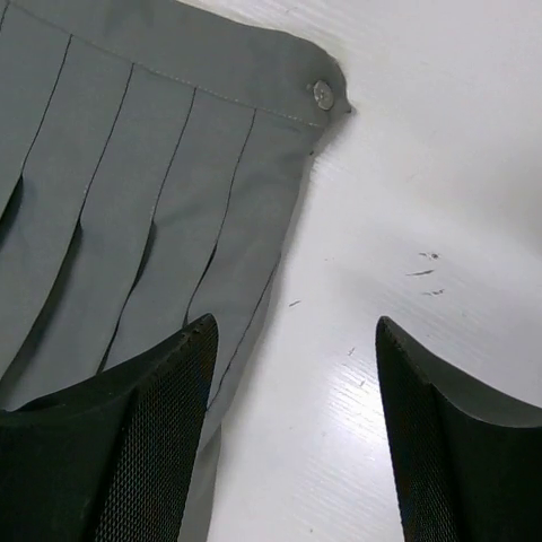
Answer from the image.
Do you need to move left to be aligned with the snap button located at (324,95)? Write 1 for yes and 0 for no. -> 0
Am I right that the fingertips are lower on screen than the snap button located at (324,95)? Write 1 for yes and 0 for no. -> 1.
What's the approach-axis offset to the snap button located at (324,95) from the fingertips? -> Approximately 14.0 centimetres.
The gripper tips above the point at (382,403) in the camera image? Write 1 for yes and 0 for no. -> 1.
